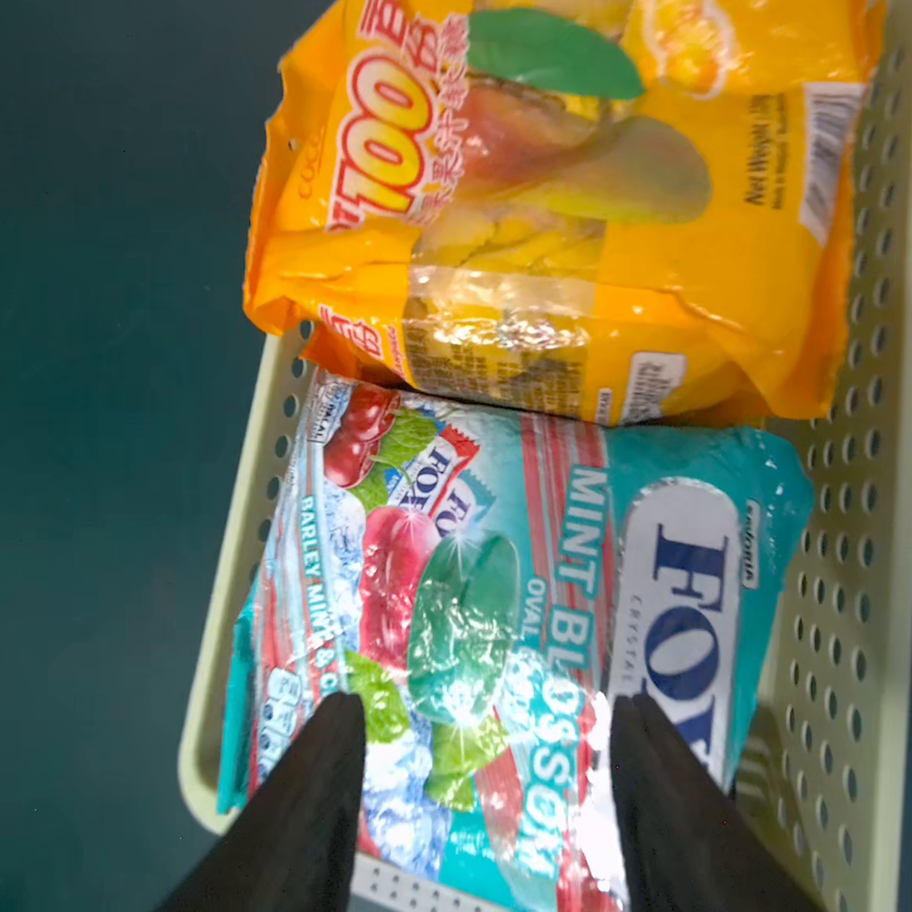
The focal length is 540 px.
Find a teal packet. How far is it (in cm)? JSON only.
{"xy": [481, 567], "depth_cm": 14.8}
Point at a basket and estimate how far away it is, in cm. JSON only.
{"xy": [856, 534], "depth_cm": 17.0}
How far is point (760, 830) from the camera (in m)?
0.201
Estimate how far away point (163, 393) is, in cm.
31.8
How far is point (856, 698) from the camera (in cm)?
15.8
